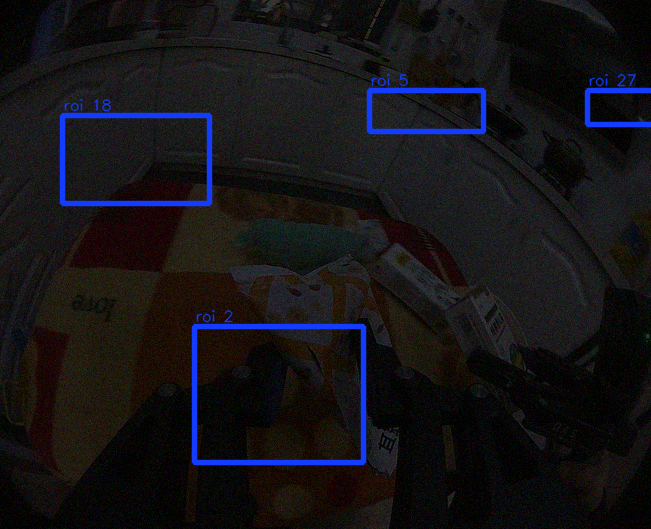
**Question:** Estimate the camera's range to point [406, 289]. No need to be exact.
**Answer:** It's 280 mm away.

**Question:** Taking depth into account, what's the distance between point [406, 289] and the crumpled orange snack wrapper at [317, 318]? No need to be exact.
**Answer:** It comes to 203 mm.

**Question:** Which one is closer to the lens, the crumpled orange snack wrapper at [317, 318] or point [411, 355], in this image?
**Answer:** Looks like the crumpled orange snack wrapper at [317, 318].

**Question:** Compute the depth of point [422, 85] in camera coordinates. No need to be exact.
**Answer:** Maybe 1139 mm.

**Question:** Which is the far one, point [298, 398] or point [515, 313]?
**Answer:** Point [515, 313] is more distant.

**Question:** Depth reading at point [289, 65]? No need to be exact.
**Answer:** Roughly 885 mm.

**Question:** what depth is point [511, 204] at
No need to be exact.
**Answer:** The depth is 685 mm.

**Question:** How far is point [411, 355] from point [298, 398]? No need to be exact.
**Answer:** About 134 mm.

